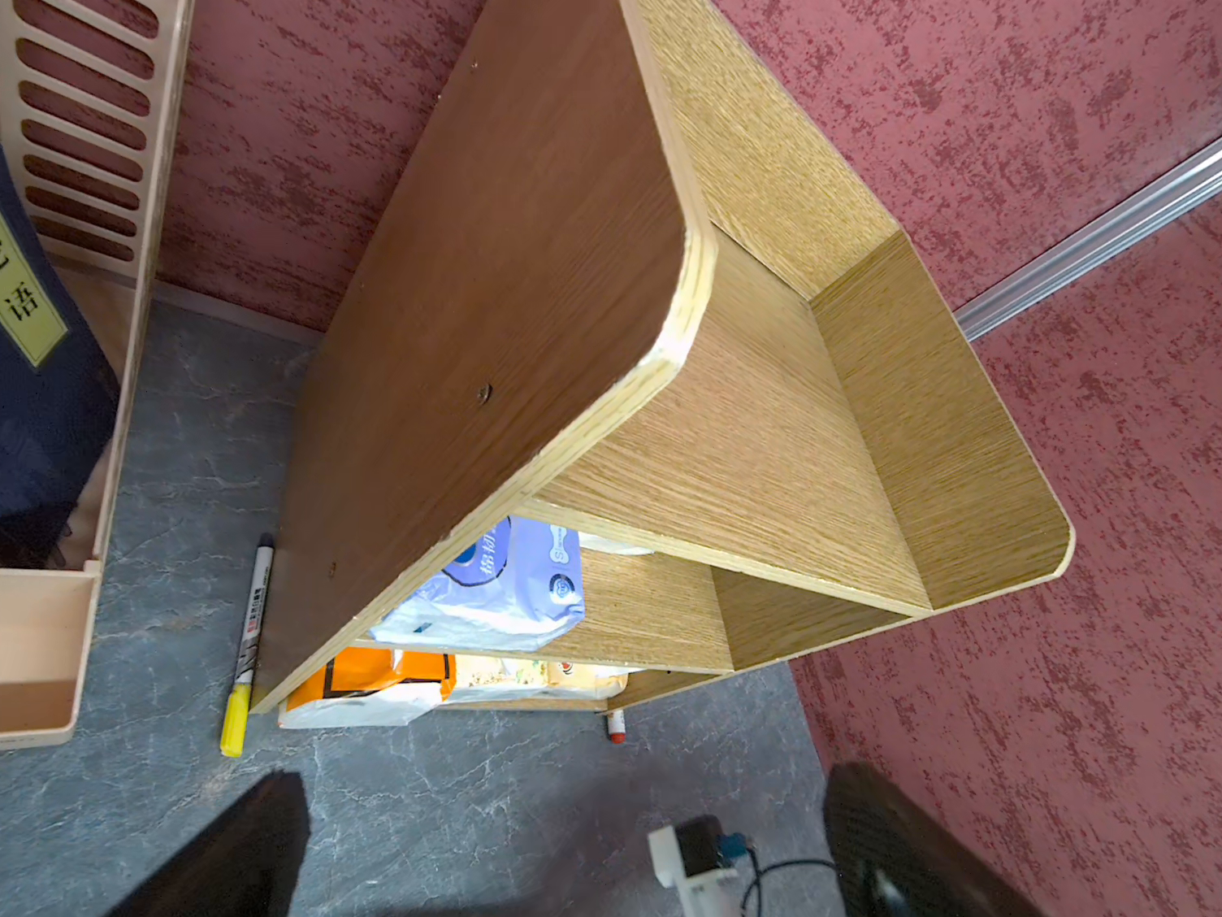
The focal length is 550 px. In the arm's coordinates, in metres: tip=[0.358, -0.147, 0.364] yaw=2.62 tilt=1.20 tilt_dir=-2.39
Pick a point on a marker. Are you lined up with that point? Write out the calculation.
Marker: pixel (235, 723)
Going straight down, the gripper lands at: (200, 875)
Gap right in the image ≈ -0.008 m, after correcting for the viewing angle (in raw pixels, the point is right of the landing spot)
Gap up in the image ≈ 0.077 m
Image right, in the arm's axes = (cos(yaw), sin(yaw)) = (cos(2.62), sin(2.62)) = (-0.867, 0.498)
Image up, in the arm's axes = (-sin(yaw), cos(yaw)) = (-0.498, -0.867)
Move = gap right × image right + gap up × image up = -0.008 × (-0.867, 0.498) + 0.077 × (-0.498, -0.867) = (-0.031, -0.071) m
New position = tip + move = (0.358, -0.147) + (-0.031, -0.071) = (0.327, -0.218) m
Length of the move = √((-0.031)² + (-0.071)²) = 0.077 m
Lined up (within 0.02 m)? 0.077 ≥ 0.02, so no
